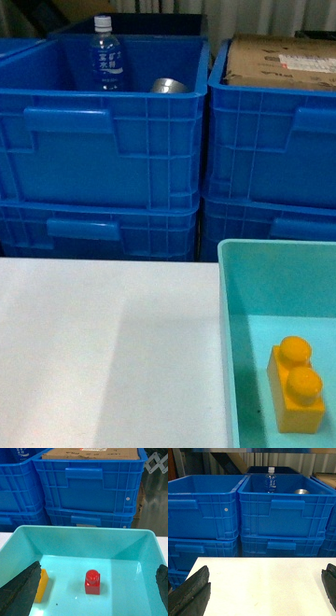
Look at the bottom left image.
[request] Judging by the image, how wide do you think the red block @ <92, 581> is in mm? Tell me briefly.
[reply] It's about 30 millimeters across.
[request] Compute the depth of the red block @ <92, 581> in camera coordinates. Report lengths in mm. Tell me briefly.
[reply] I'd estimate 276 millimeters.
